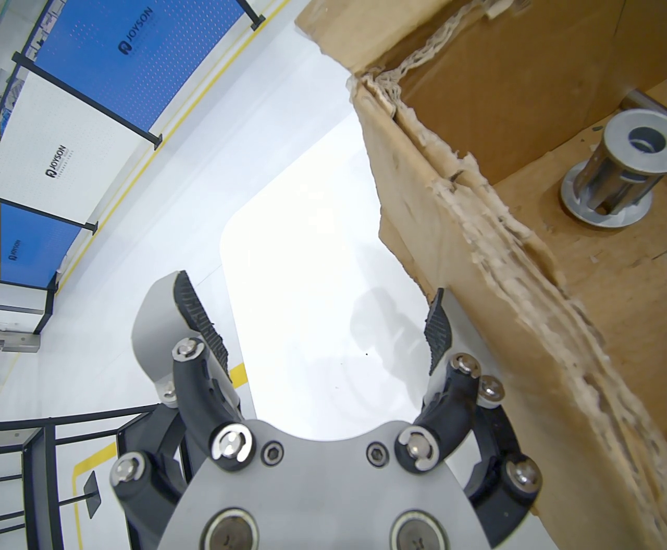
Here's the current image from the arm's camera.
1. How far does the camera sit from pixel (59, 129)?
195 cm
2. How far from the camera would you say pixel (132, 266) is?
205 cm
3. Judging by depth only, is pixel (212, 233) nearer to the viewer than pixel (237, 76)? Answer yes or no.
yes
4. Which of pixel (281, 303) or pixel (85, 427) is the shorter distance from the camera?
pixel (281, 303)
5. Can you tell how far pixel (138, 306) is from the camera?
185 cm
6. Pixel (281, 303) and pixel (132, 266): distance?
235 cm
